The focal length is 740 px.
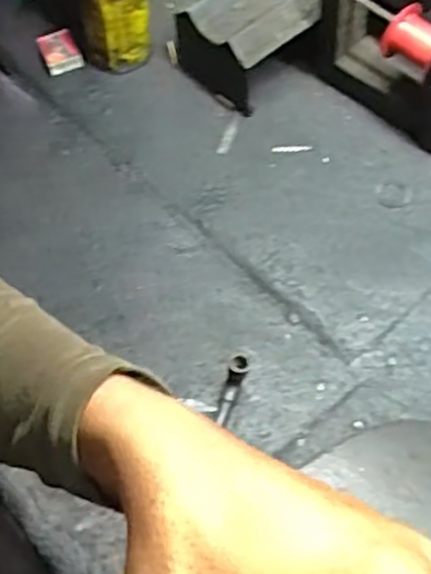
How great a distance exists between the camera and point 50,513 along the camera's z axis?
0.579 meters

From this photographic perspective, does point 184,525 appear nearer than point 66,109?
Yes

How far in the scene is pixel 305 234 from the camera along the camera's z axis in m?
0.711

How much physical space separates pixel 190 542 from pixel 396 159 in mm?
611

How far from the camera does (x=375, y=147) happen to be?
2.507ft

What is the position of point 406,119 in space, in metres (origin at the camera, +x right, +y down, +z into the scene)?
(0.191, -0.168, 0.746)

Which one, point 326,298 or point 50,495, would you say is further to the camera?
point 326,298

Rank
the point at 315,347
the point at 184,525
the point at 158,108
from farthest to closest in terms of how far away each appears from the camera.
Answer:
1. the point at 158,108
2. the point at 315,347
3. the point at 184,525

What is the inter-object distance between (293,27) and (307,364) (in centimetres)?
35.1

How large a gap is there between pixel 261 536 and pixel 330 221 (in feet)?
1.749

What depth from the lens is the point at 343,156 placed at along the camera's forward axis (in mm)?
765

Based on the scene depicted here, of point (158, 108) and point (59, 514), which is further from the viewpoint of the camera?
point (158, 108)

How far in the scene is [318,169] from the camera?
0.756m

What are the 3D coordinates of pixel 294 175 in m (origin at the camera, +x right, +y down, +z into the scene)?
(0.081, -0.114, 0.751)

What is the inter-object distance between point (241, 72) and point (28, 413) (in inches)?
22.94

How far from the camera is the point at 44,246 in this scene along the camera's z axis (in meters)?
0.732

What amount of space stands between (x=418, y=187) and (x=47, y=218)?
372mm

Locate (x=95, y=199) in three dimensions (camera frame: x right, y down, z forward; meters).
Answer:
(-0.122, -0.089, 0.738)

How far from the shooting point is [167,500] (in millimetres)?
220

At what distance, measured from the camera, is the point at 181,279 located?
2.295 ft

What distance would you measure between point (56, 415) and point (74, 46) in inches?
27.13

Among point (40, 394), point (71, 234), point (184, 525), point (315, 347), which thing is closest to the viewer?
point (184, 525)

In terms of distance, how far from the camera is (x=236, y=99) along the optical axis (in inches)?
32.09
